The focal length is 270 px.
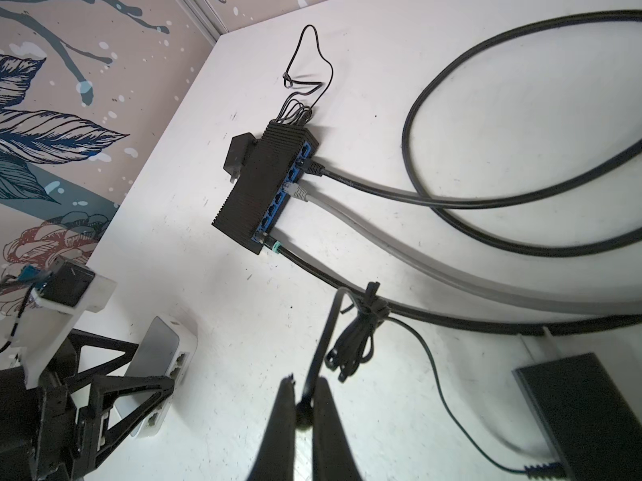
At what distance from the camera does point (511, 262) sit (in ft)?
0.624

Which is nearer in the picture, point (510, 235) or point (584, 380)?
point (584, 380)

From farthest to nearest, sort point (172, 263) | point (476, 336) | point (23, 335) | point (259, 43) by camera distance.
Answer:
point (259, 43) > point (172, 263) > point (23, 335) > point (476, 336)

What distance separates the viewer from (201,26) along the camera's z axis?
24.60 inches

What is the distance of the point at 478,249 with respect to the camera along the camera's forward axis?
20.2 centimetres

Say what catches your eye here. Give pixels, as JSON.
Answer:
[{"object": "thin black cable", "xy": [326, 332]}]

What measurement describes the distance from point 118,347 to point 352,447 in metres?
0.281

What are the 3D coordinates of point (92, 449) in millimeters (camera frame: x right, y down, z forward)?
(-177, 151, 199)

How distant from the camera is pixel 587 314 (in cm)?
16.1

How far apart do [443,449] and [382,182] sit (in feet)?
0.631

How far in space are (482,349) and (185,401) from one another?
0.277 meters

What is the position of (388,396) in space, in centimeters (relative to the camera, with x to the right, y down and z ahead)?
(4.6, 10.2, 19.4)

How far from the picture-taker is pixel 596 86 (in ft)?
0.673

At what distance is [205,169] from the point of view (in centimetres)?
42.6

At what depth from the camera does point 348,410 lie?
0.202 meters

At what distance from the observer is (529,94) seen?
226mm

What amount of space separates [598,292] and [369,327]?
13.8 cm

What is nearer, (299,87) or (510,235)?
(510,235)
